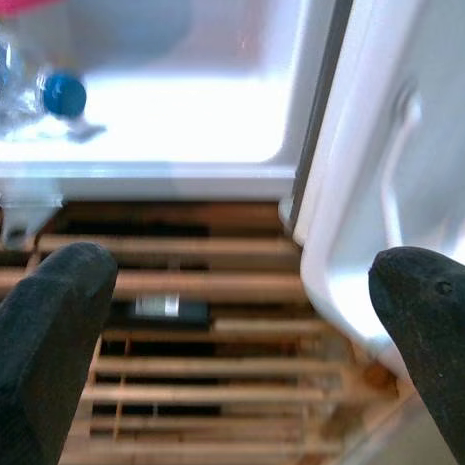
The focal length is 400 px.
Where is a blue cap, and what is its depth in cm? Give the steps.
Location: (64, 91)
Edge pixels: (44, 89), (85, 100)
Apparent size = √((85 − 44)² + (100 − 89)²) = 42 px
Actual size ≈ 2.7 cm
Distance = focal length × actual size / apparent size = 400 × 2.7 / 42 = 25.7 cm
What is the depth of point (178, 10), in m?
0.38
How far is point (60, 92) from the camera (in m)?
0.26
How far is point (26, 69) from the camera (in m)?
0.28
